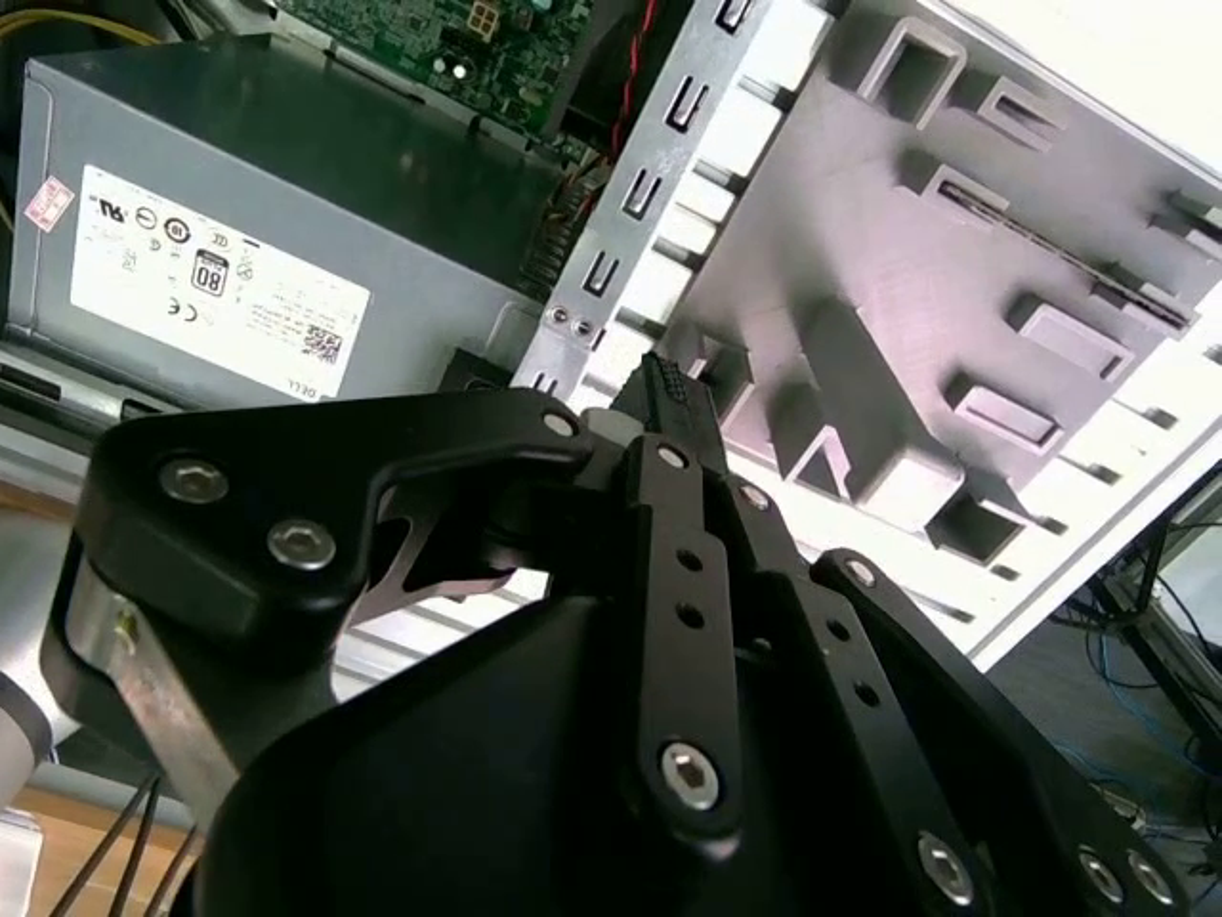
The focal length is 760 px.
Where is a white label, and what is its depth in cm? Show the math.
Location: (167, 272)
Endpoints: (76, 233), (351, 348)
Apparent size = √((351 - 76)² + (348 - 233)²) = 298 px
Physical size ≈ 7.8 cm
Distance from the camera = focal length × physical size / apparent size = 760 × 7.8 / 298 = 19.9 cm
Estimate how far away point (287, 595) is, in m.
0.071
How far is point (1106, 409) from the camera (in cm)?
39.1
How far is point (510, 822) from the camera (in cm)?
6.3
